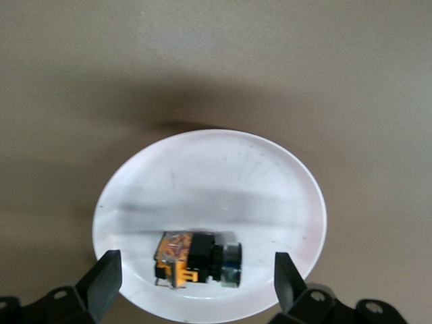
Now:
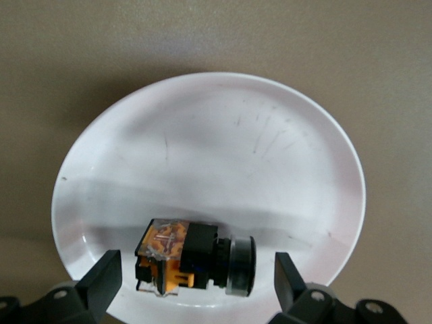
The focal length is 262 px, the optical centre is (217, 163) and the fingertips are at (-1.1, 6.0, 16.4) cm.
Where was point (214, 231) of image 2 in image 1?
[212, 240]
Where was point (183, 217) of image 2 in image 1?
[188, 229]
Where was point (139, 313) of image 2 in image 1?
[159, 305]
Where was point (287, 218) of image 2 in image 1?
[269, 227]
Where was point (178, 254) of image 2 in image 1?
[185, 258]
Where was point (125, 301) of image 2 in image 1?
[147, 295]
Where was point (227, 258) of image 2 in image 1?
[221, 260]
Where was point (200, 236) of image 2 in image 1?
[200, 244]
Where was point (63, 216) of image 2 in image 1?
[101, 232]
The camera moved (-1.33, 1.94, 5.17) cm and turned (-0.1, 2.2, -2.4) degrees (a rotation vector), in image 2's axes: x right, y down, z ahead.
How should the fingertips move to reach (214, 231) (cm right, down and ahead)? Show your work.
In image 1: (212, 240)
Lens distortion: small
Without the rotation = (212, 240) rotated by (0.1, -2.2, 2.4) degrees = (199, 239)
Disparity in x = 199 − 214 = -15 px
Pixels from centre = 199 − 217 = -18 px
Depth = (focal length × move right − pixels from centre × move ahead) / disparity = (262 × (-1.33) − (-18) × 5.17) / (-15) = (-348.46 − (-93.06)) / (-15) = -255.4 / (-15) = 17.0 cm
Right of the camera = (x − centre x) × depth / focal length = (214 − 217) × 17.0 / 262 = -0.2 cm
Down from the camera = (y − centre y) × depth / focal length = (231 − 163) × 17.0 / 262 = 4.4 cm
From the fingertips = (right, down, depth) − fingertips = (-0.2, 4.4, 17.0) − (-1.1, 6.0, 16.4) = (0.9, -1.6, 0.6) cm
Is that point where the fingertips would close? maybe
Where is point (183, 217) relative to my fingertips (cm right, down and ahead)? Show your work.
In image 1: (188, 229)
Lens distortion: small
Without the rotation = (188, 229) rotated by (0.1, -2.2, 2.4) degrees = (175, 227)
Disparity in y = 227 − 217 = 10 px
Pixels from centre = 227 − 163 = 64 px
Depth = (focal length × move down − pixels from centre × move ahead) / disparity = (262 × 1.94 − 64 × 5.17) / 10 = (508.28 − 330.88) / 10 = 177.4 / 10 = 17.7 cm
Right of the camera = (x − centre x) × depth / focal length = (183 − 217) × 17.7 / 262 = -2.3 cm
Down from the camera = (y − centre y) × depth / focal length = (217 − 163) × 17.7 / 262 = 3.6 cm
From the fingertips = (right, down, depth) − fingertips = (-2.3, 3.6, 17.7) − (-1.1, 6.0, 16.4) = (-1.2, -2.4, 1.3) cm
Is that point where the fingertips would close? no
